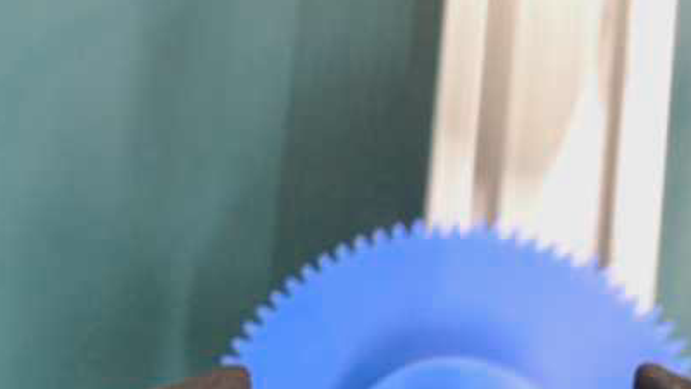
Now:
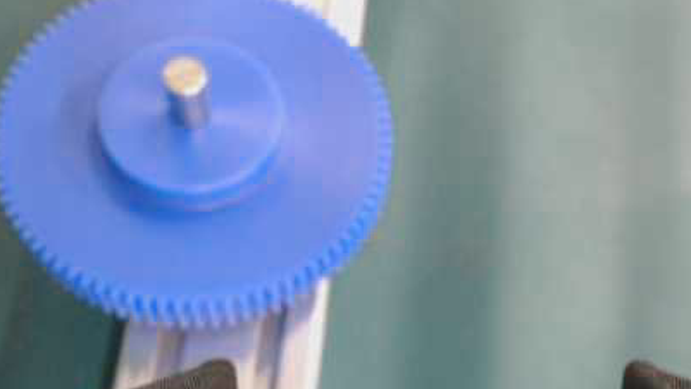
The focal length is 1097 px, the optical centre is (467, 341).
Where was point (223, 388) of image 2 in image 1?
on the gripper
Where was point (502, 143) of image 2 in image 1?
out of view
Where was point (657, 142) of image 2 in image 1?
out of view
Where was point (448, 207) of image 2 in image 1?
out of view
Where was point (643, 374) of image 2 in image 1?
on the gripper
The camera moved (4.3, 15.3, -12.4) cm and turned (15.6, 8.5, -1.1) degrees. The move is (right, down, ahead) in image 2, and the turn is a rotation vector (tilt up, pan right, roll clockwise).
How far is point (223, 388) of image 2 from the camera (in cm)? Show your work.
In image 1: it moves with the camera, so can't triangulate
Depth ≈ 15.7 cm
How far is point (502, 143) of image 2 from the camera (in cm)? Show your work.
In image 1: out of view, so can't triangulate
Depth ≈ 42.1 cm
